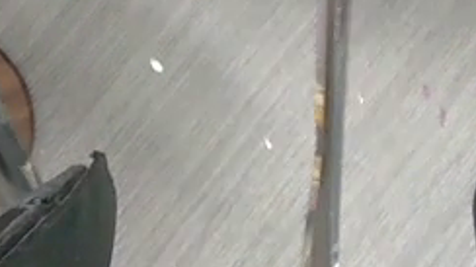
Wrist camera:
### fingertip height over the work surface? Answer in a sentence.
I'd estimate 20.5 centimeters.

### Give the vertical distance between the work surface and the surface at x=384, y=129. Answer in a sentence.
It's 0.0 centimeters up.

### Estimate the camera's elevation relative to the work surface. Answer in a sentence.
It's 35.1 centimeters up.

